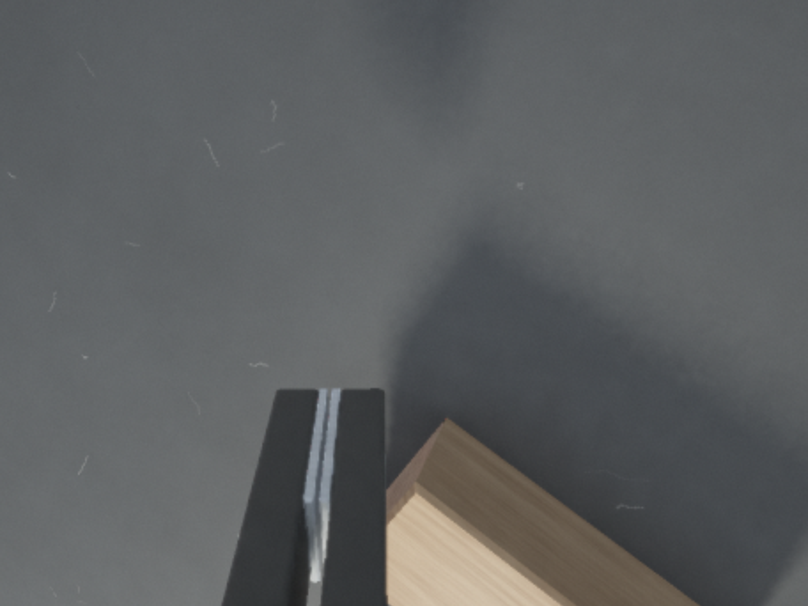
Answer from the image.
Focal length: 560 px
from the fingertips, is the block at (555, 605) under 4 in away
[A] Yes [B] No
[A]

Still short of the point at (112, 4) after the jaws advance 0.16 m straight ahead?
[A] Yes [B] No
[B]

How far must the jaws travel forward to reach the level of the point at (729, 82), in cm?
1.0 cm

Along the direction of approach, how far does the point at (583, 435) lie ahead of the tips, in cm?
1.1 cm

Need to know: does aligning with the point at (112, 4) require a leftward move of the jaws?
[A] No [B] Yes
[B]

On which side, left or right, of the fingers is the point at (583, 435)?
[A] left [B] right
[B]

